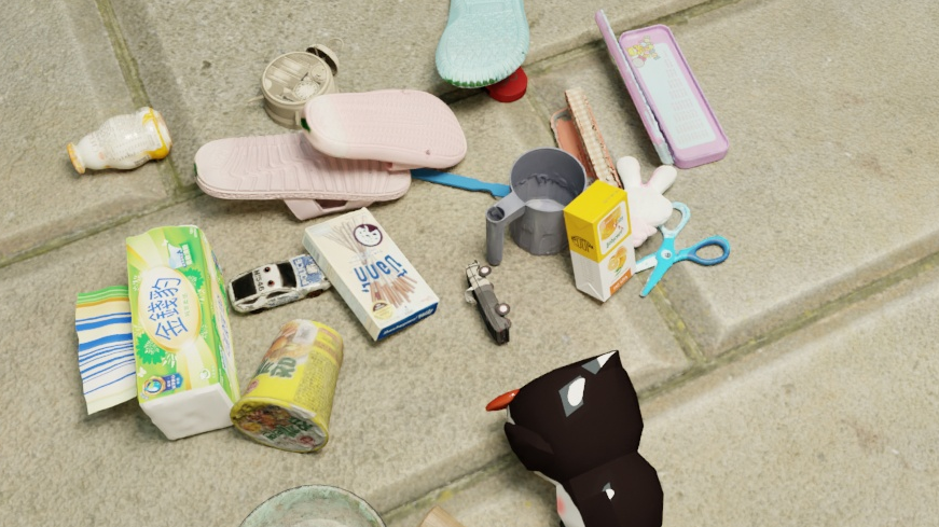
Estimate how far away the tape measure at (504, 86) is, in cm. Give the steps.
Edge pixels: (489, 96), (526, 75)
Real span: about 5.4 cm
Span in the image = sqrt((526 - 489)^2 + (96 - 75)^2) = 43 px
Focal length: about 990 px
Depth = focal length * real span / span in the image = 990 * 5.4 / 43 = 124.3 cm
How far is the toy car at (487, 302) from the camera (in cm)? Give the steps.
Edge pixels: (469, 264), (506, 343)
Real span: about 9.5 cm
Span in the image = sqrt((506 - 469)^2 + (343 - 264)^2) = 87 px
Depth = focal length * real span / span in the image = 990 * 9.5 / 87 = 108.1 cm
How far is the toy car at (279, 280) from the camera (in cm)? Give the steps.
Edge pixels: (229, 299), (323, 273)
Real span: about 10.5 cm
Span in the image = sqrt((323 - 229)^2 + (299 - 273)^2) = 98 px
Depth = focal length * real span / span in the image = 990 * 10.5 / 98 = 106.1 cm
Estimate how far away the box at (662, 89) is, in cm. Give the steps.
Edge pixels: (603, 11), (682, 167)
Real span: about 21.6 cm
Span in the image = sqrt((682 - 603)^2 + (167 - 11)^2) = 175 px
Depth = focal length * real span / span in the image = 990 * 21.6 / 175 = 122.2 cm
